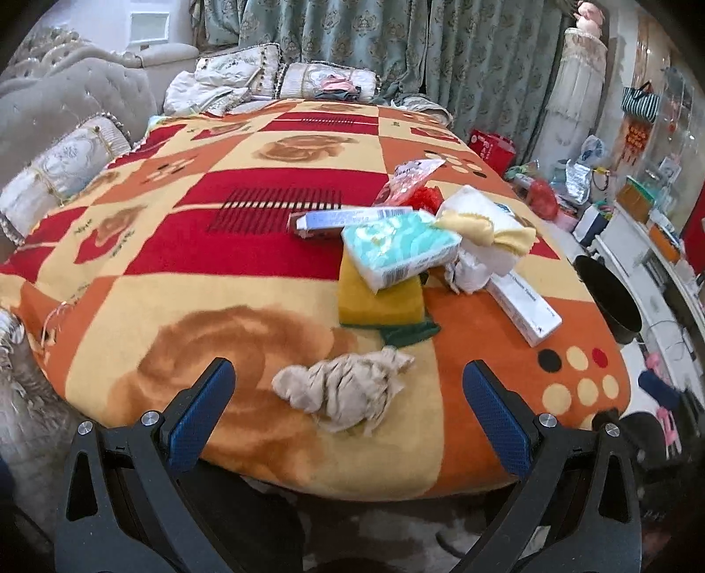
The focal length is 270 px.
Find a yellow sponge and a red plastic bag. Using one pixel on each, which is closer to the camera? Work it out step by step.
Yellow sponge: at (397, 305), depth ~ 19.3 cm
Red plastic bag: at (495, 150), depth ~ 180.7 cm
Compare the depths: 19.3 < 180.7
Closer to the camera: yellow sponge
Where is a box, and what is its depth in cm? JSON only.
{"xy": [532, 315], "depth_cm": 21.8}
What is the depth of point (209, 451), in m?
0.14
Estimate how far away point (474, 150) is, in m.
1.96
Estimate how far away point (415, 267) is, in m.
0.18
